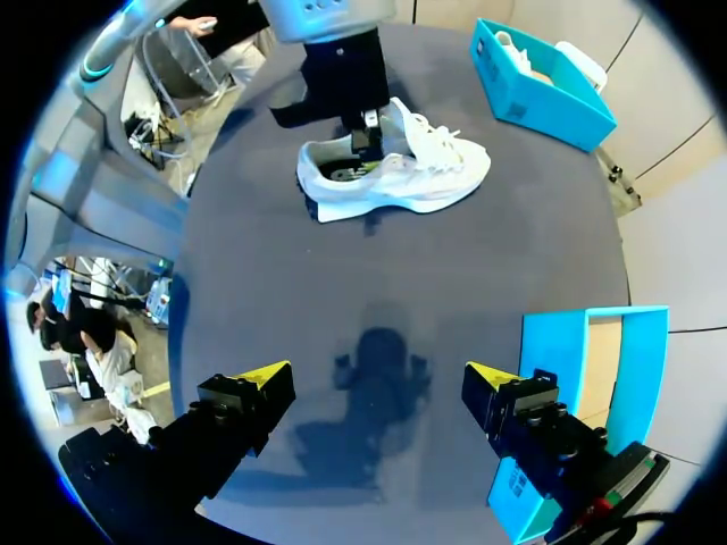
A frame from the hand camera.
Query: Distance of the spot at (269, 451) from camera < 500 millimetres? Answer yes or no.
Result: Yes
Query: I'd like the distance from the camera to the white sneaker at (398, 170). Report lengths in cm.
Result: About 26.5 centimetres
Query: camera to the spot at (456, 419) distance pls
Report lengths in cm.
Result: About 30.2 centimetres
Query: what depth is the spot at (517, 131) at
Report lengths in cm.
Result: About 38.0 centimetres
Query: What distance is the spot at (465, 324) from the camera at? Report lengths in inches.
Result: About 12.8 inches
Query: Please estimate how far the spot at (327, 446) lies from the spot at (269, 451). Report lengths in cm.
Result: About 11.0 centimetres
